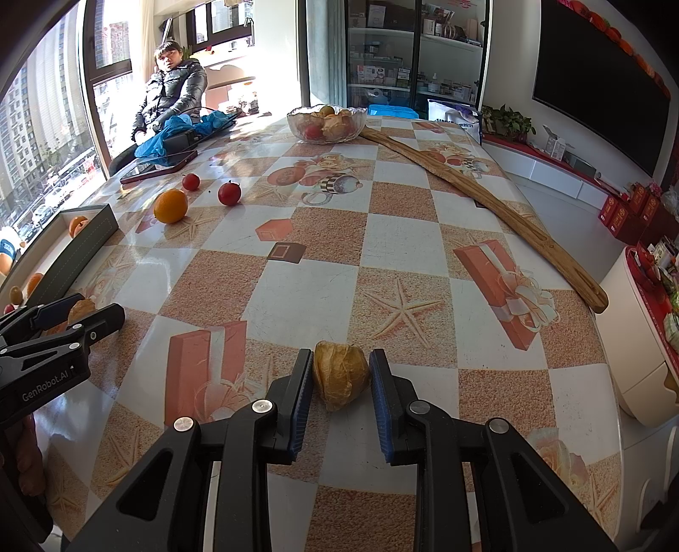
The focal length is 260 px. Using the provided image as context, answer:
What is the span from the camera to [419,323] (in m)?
0.14

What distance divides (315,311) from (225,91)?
1860 millimetres

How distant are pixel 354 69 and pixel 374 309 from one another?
6.058 ft

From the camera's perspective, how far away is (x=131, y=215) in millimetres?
236

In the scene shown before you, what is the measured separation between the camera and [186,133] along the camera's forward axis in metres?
0.36

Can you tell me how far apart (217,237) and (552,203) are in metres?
2.10

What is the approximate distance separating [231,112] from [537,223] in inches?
50.40

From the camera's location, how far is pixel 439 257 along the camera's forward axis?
0.18 meters

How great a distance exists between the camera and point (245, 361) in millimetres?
127

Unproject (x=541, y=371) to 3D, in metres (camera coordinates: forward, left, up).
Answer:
(0.116, -0.117, -0.047)

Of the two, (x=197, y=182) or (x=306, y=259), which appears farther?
(x=197, y=182)

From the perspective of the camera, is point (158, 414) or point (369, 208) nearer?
point (158, 414)

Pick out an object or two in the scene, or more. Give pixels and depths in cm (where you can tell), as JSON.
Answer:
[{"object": "checked tablecloth", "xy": [408, 238], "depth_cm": 19.2}, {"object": "long wooden board", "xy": [480, 191], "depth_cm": 22.9}, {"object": "window", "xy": [43, 128]}]

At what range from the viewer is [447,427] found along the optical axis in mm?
65

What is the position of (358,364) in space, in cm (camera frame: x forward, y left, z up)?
(10.4, -0.6, -3.0)

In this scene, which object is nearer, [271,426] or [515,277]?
[271,426]

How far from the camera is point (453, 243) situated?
0.621 ft

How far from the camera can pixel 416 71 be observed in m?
1.19
